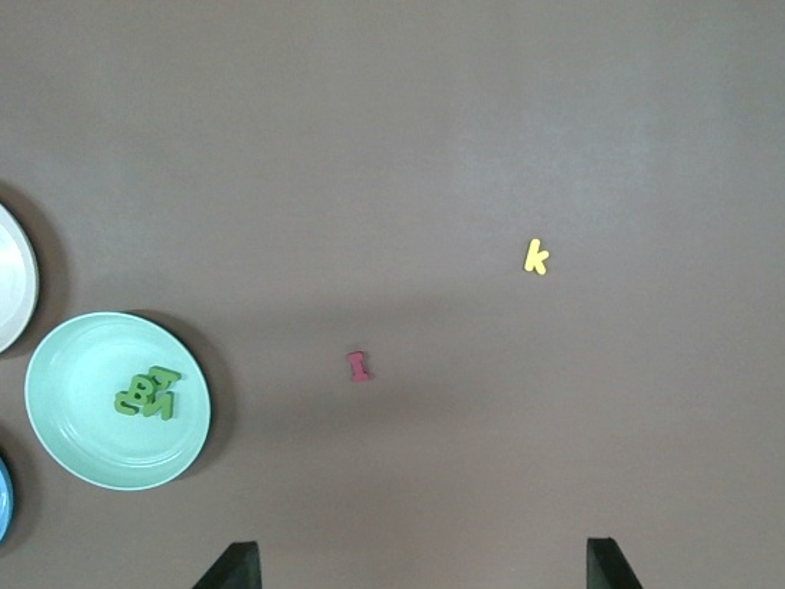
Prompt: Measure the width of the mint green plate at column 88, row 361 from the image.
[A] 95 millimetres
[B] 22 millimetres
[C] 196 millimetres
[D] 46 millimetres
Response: C

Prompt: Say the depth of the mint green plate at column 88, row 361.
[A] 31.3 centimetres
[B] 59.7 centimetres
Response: B

